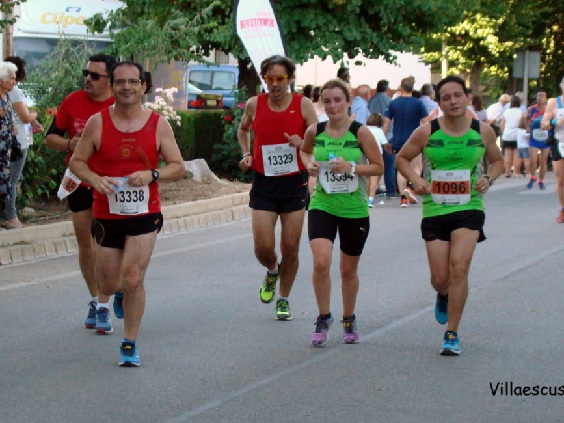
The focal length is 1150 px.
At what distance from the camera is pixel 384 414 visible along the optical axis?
5.87 meters

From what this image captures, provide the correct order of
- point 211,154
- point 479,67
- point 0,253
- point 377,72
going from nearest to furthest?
point 0,253, point 211,154, point 479,67, point 377,72

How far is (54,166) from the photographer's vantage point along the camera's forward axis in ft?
47.3

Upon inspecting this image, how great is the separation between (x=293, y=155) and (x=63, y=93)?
8197 mm

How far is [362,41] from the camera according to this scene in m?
22.2

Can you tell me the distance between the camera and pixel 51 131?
8.24m

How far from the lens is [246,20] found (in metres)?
18.6

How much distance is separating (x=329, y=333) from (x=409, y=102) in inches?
409

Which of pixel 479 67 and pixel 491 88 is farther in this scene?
pixel 491 88

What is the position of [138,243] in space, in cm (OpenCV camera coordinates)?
(-87, 19, 695)

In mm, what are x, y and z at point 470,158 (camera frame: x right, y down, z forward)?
(1201, -339, 7337)

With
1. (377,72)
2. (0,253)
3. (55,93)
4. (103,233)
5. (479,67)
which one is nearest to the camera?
(103,233)

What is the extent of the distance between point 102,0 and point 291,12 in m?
4.74

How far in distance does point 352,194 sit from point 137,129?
1528 millimetres

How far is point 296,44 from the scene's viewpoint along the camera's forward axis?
21523mm

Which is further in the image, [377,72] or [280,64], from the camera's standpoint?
[377,72]

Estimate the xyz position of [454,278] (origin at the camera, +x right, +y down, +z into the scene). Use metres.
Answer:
(1.09, 0.42, 7.25)

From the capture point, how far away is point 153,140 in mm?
6996

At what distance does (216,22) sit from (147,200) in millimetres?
14546

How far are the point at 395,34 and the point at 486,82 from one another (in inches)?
1156

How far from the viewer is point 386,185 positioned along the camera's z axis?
19.0m

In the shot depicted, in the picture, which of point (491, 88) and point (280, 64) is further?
point (491, 88)

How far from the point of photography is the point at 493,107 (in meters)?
26.3
